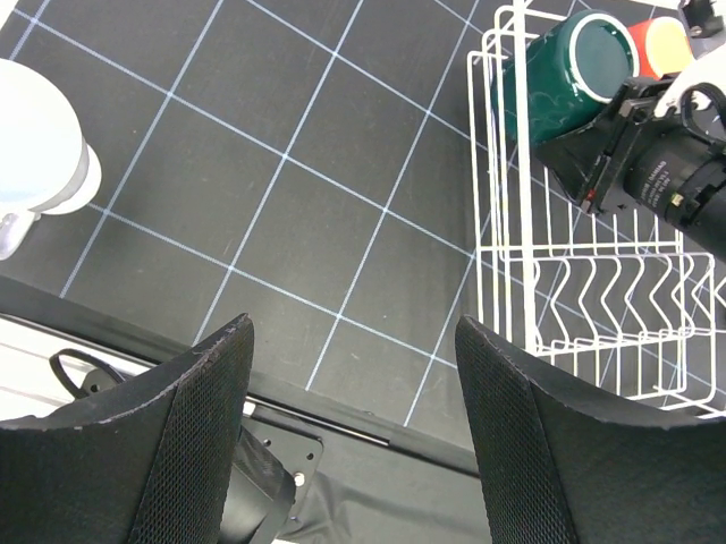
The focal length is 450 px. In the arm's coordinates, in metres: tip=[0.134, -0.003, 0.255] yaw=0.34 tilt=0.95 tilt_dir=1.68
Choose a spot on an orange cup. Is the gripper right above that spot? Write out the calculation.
Orange cup: pixel (661, 40)
Spot straight below the gripper: (266, 304)
Error right in the image ≈ 0.303 m
Error up in the image ≈ 0.221 m
Image right, in the arm's axes = (cos(yaw), sin(yaw)) = (cos(0.34), sin(0.34)) = (0.943, 0.333)
Image up, in the arm's axes = (-sin(yaw), cos(yaw)) = (-0.333, 0.943)
Move = error right · image right + error up · image up = 0.303 · (0.943, 0.333) + 0.221 · (-0.333, 0.943) = (0.212, 0.309) m
New position = tip + move = (0.134, -0.003) + (0.212, 0.309) = (0.346, 0.306) m
Length of the move = √(0.212² + 0.309²) = 0.375 m
Lined up (within 0.02 m)? 0.375 ≥ 0.02, so no
